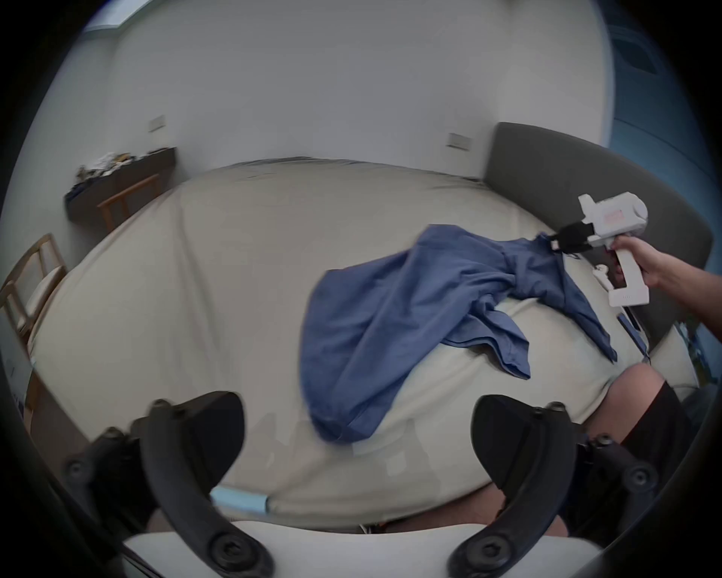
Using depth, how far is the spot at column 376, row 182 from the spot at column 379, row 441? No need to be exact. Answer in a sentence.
Taking depth into account, the spot at column 376, row 182 and the spot at column 379, row 441 are 74 cm apart.
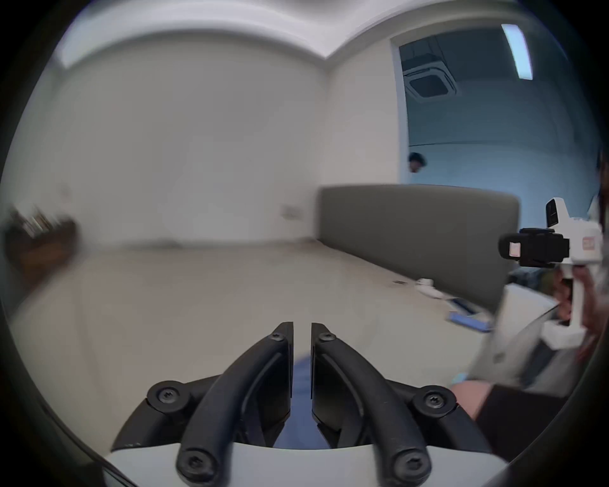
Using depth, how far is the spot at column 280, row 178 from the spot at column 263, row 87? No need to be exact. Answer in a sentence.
Taking depth into account, the spot at column 280, row 178 and the spot at column 263, row 87 are 85 cm apart.
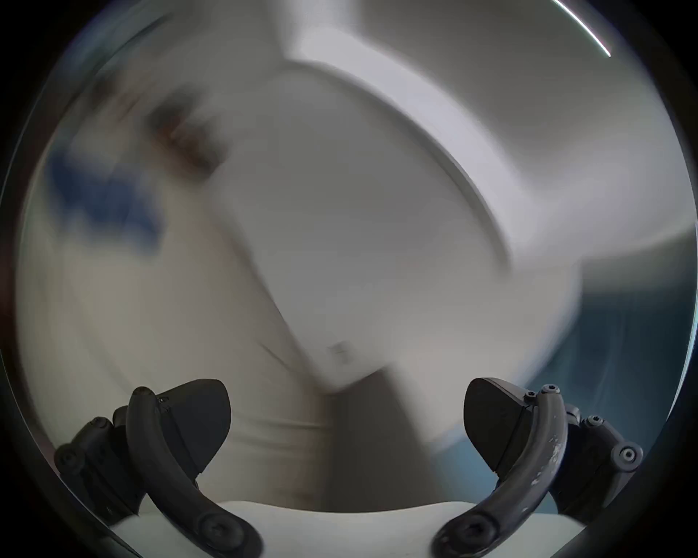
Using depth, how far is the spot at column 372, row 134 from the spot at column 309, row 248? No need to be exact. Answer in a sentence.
Taking depth into account, the spot at column 372, row 134 and the spot at column 309, row 248 are 121 cm apart.
